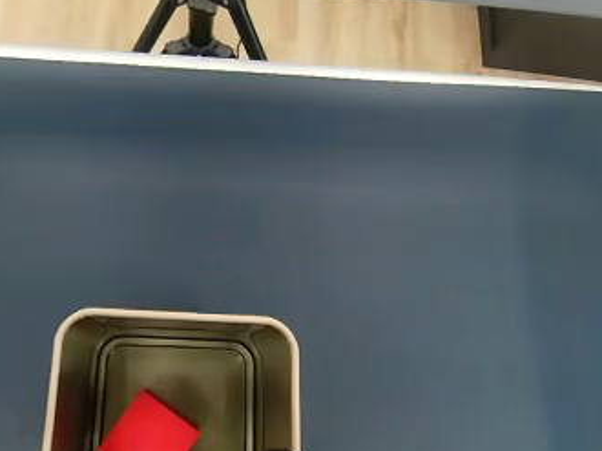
Is the cube at [148, 442] less than 28 centimeters out from the lens?
Answer:
yes
Relative to the camera, is the spot at [595, 426] farther off than the spot at [88, 271]?
Answer:
yes
How far is the spot at [236, 366] away from the cube at [148, 442] in cm?
Answer:
5.6
Need to know if the spot at [236, 366] is further from the camera than the spot at [477, 380].
Answer:
no
How far is it from the spot at [88, 271] over to the spot at [477, 380] in cm?
Answer:
21.3
How distant is the spot at [39, 123] from the spot at [6, 167] in cm?
Answer:
2.9
Find the real distance, not the image one, between the spot at [595, 426] and the spot at [92, 170]. Give it in cm.
Answer:
30.0
